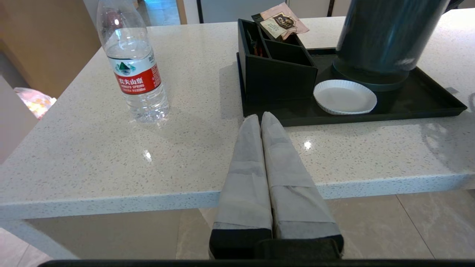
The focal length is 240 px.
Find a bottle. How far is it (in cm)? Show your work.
Position in the image: (121, 24)
Opposite edges: (111, 66), (153, 52)
Size in pixels = sqrt((153 - 111)^2 + (66 - 52)^2) = 44 px
Real size: about 6.1 cm
Distance = focal length * real size / size in pixels = 240 * 6.1 / 44 = 33.3 cm
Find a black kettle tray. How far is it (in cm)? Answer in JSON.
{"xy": [421, 100], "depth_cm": 42.5}
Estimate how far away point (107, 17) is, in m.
0.296
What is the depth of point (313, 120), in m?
0.382
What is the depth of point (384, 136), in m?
0.371
